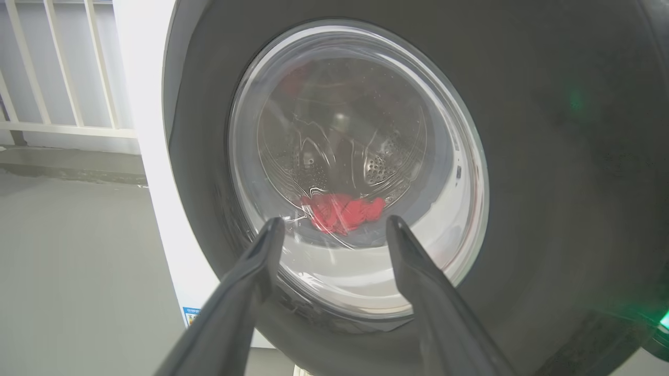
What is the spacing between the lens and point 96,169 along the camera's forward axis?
3.645 ft

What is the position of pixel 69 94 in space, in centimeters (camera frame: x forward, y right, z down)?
(102.6, -116.2, -46.9)

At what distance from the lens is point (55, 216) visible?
95.6 cm

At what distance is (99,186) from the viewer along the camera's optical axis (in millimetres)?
1158

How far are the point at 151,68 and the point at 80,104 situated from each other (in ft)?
4.097

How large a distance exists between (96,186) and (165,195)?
1202mm

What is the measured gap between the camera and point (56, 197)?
108.4 cm

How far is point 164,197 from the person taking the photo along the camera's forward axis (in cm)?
36.1

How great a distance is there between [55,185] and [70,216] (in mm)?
406

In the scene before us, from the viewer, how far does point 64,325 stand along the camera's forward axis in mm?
592

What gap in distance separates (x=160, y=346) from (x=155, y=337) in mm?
35

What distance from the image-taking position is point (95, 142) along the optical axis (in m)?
1.182

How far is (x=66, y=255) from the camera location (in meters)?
0.792

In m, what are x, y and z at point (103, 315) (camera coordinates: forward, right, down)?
(0.622, -0.602, 0.292)

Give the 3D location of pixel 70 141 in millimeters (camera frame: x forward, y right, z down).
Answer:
(1168, -1304, -297)

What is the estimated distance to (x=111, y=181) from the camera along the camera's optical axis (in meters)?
1.147

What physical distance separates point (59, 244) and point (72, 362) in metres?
0.536

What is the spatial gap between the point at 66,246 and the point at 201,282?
2.586 ft
